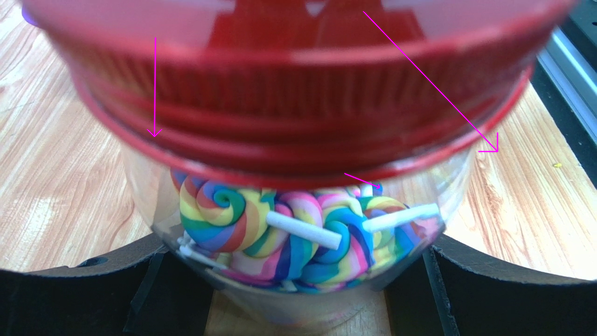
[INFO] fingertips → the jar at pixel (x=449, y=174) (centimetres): 8
